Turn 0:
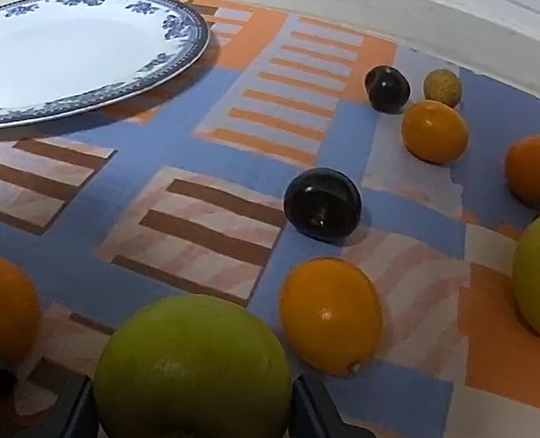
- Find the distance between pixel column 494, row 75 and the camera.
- 363 millimeters
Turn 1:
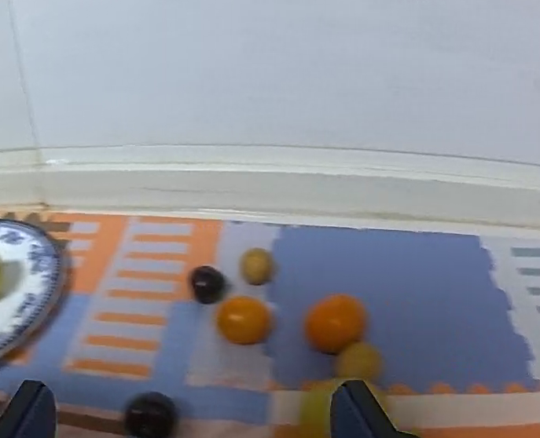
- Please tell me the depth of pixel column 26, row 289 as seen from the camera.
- 343 millimeters
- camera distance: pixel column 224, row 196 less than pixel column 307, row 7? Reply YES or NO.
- NO
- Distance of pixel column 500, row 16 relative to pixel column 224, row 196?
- 311 millimeters
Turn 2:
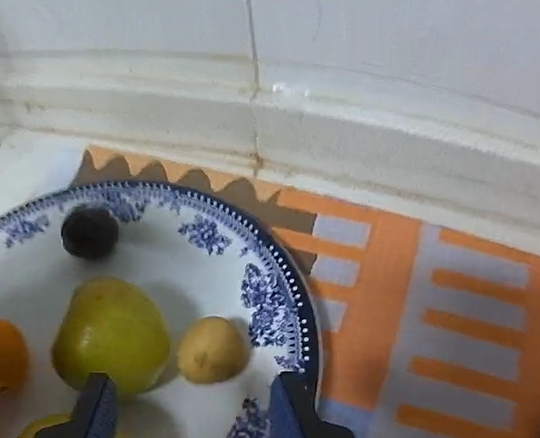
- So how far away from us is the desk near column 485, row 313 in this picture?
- 214 millimeters
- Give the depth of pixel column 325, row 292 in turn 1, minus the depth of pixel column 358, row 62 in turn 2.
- 116 millimeters
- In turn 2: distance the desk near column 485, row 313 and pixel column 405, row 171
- 91 millimeters
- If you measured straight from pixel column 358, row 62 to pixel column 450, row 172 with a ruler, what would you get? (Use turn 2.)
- 77 millimeters
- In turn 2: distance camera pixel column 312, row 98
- 268 millimeters
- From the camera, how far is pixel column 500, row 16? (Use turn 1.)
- 369 millimeters
